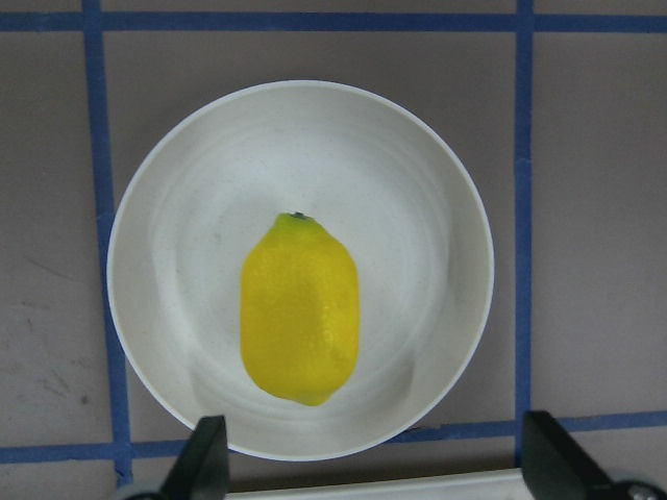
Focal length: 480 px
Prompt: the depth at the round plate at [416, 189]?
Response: About 0.266 meters

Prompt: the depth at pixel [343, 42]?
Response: About 0.263 meters

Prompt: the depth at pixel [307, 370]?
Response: About 0.213 meters

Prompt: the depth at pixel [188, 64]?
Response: About 0.258 meters

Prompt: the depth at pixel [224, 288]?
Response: About 0.268 meters

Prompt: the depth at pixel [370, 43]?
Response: About 0.263 meters

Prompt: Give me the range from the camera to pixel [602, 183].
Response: About 0.281 meters

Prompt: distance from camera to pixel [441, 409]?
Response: About 0.289 meters

